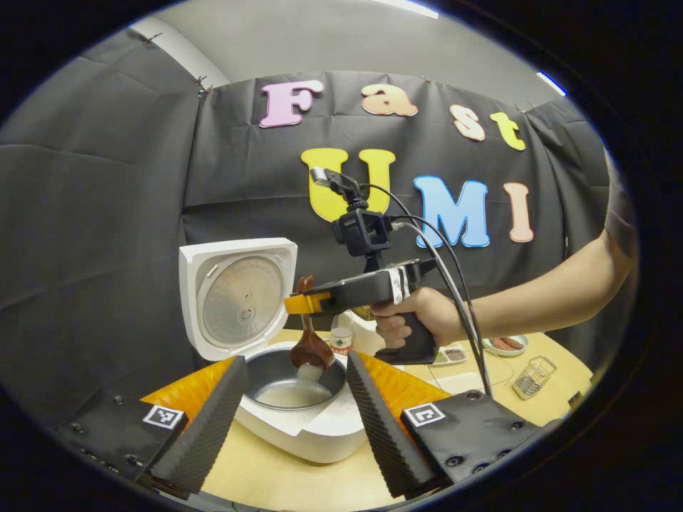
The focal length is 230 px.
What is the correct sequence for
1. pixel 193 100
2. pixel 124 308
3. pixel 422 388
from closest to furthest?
pixel 422 388 < pixel 124 308 < pixel 193 100

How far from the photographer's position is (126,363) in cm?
40.4

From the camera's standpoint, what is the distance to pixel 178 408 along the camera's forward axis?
0.06 metres

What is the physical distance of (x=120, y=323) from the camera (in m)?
0.43

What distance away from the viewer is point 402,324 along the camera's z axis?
23.4 centimetres

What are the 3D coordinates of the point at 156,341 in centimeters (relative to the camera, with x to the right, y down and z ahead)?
(-65.7, 36.5, 56.7)

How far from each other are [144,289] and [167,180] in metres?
0.49

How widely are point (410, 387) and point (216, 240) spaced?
0.90 m

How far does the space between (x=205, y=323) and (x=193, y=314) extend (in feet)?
0.15

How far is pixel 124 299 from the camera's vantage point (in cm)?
46.0

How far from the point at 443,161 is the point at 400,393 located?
40.75 inches

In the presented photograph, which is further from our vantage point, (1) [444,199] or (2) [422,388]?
(1) [444,199]

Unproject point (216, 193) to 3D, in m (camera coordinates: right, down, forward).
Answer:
(-0.497, -0.300, 0.793)

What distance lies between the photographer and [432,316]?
0.22 meters

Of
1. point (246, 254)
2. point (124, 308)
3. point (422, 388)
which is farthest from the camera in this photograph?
point (124, 308)

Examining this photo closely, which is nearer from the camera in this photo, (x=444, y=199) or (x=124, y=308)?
(x=124, y=308)

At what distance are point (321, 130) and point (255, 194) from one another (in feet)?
1.36

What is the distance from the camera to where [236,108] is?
771 millimetres

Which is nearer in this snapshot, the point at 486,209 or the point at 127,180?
the point at 127,180

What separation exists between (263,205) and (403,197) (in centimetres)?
56.1

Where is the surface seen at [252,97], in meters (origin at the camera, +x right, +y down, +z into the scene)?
(-0.366, -0.869, 0.771)

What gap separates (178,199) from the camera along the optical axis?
2.373ft

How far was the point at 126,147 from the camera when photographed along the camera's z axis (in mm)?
415
